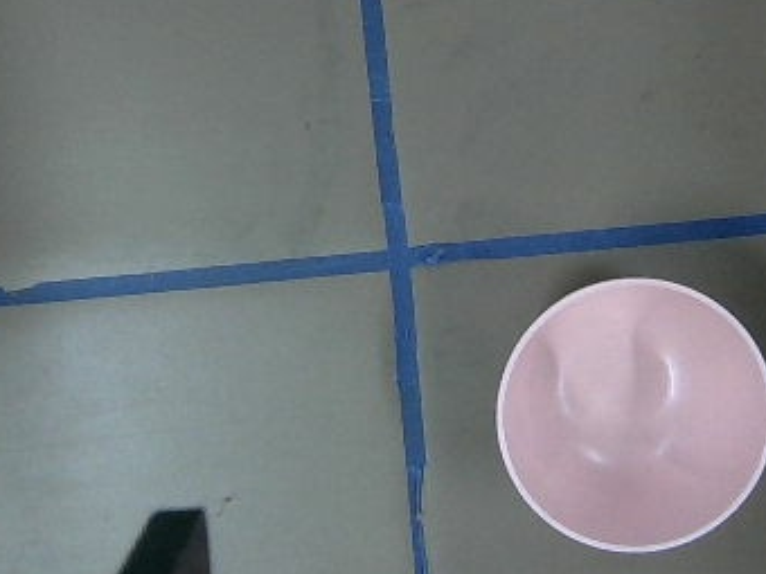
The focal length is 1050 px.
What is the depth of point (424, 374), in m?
0.501
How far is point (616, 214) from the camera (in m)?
0.496
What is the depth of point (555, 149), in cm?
49.4
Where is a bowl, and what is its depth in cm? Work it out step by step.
Pixel: (636, 395)
Endpoints: (635, 280), (635, 552)
Span in the image = 552 - 280 = 272 px
Real span ≈ 12.0 cm
Depth = focal length × real span / span in the image = 1050 × 12.0 / 272 = 46.3 cm
